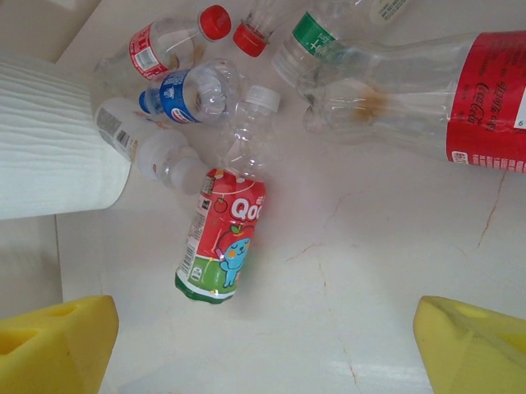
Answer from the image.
Which side of the photo, top or bottom, should a crop start from so that the long red-labelled bottle at x=493, y=103 disappears before the red-and-green Qoo bottle at x=220, y=242?

top

In a re-render with exponential distance fog, which would show stronger contrast, the red-and-green Qoo bottle at x=220, y=242 or the long red-labelled bottle at x=493, y=103?

the long red-labelled bottle

Going sideways from the right border of the picture to the long red-labelled bottle at x=493, y=103, would the path cross the red-and-green Qoo bottle at x=220, y=242's horizontal position?

no

If the robot must leave behind whichever item appears nearer the top of the photo, which of the red-and-green Qoo bottle at x=220, y=242 or the long red-labelled bottle at x=493, y=103 does it take?

the red-and-green Qoo bottle

If they were matching objects, which would take up fewer pixels in this wrist-camera shot, the red-and-green Qoo bottle at x=220, y=242 or the long red-labelled bottle at x=493, y=103?

the red-and-green Qoo bottle

